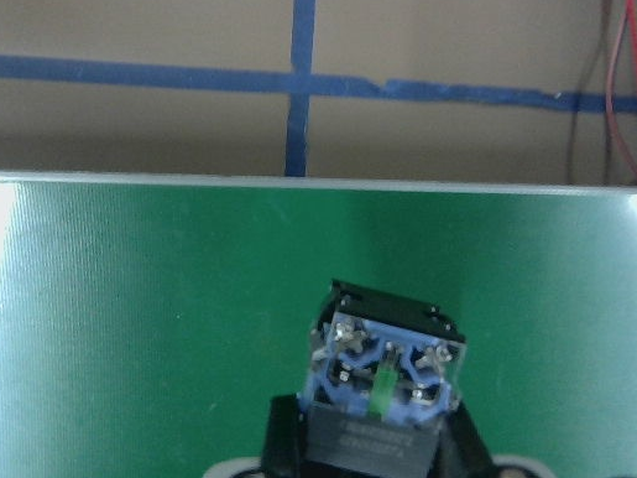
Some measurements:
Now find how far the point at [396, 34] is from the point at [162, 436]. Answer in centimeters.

Around 20.3cm.

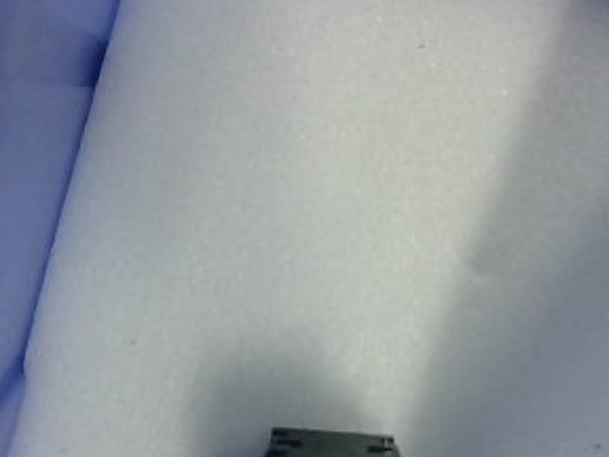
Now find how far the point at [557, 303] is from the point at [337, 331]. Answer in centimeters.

Around 5.8cm.

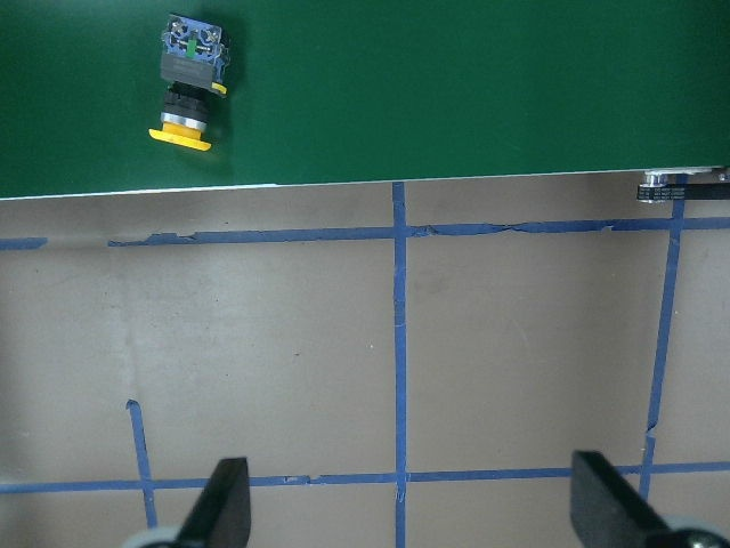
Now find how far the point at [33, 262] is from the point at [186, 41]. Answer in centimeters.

Around 25.0cm.

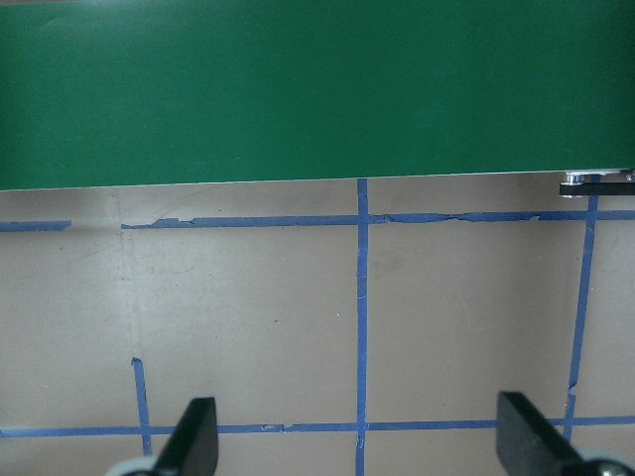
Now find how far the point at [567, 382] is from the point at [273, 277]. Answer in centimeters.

Around 34.9cm.

